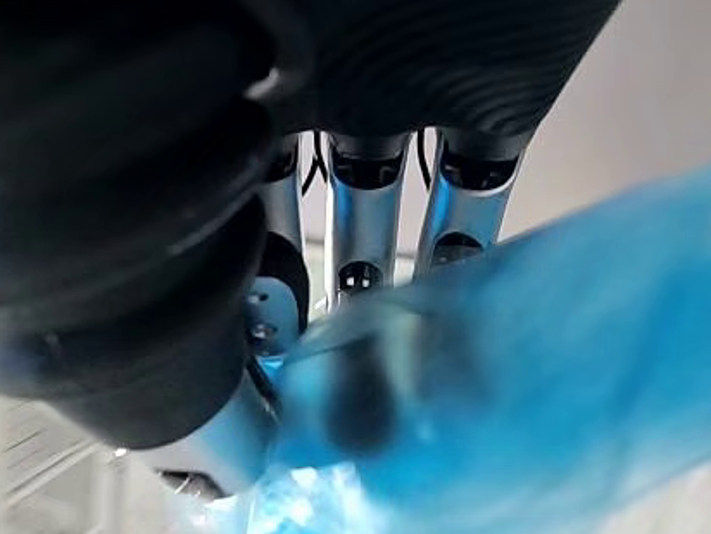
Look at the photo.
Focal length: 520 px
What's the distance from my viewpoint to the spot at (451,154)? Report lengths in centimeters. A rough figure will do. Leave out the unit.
13
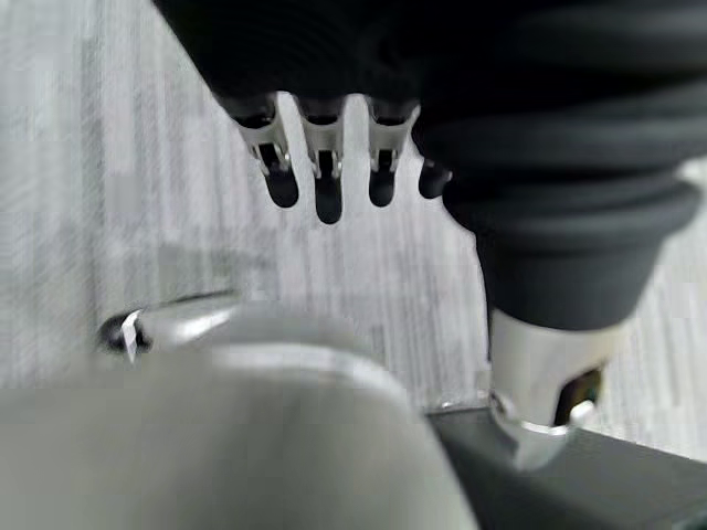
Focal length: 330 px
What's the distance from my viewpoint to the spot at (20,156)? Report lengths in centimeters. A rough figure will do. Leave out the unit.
43
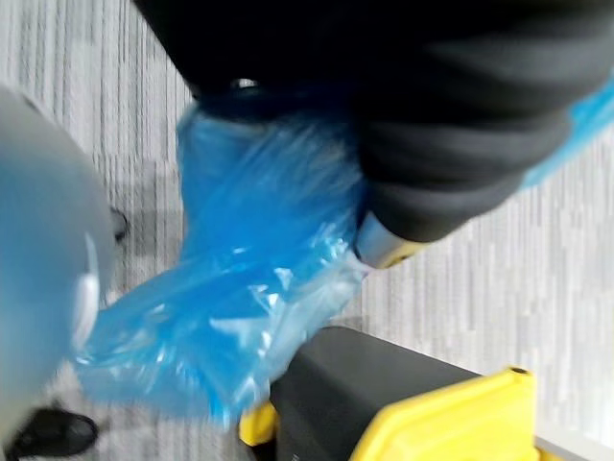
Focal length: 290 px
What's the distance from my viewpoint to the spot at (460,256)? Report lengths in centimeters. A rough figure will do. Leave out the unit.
96
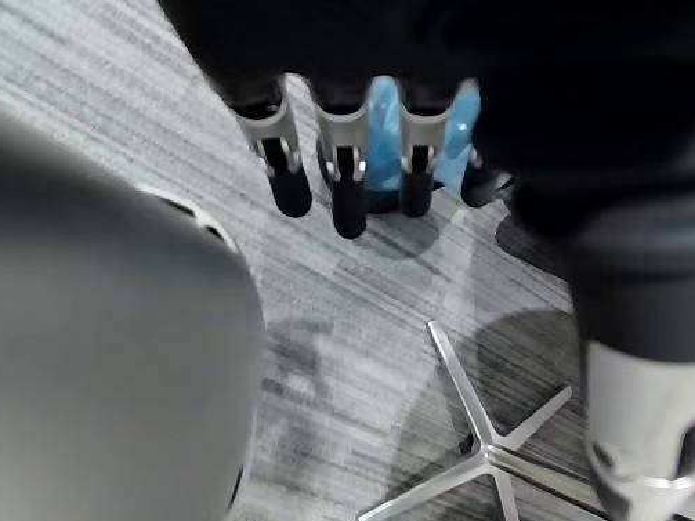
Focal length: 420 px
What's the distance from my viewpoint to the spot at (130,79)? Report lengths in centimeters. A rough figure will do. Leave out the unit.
58
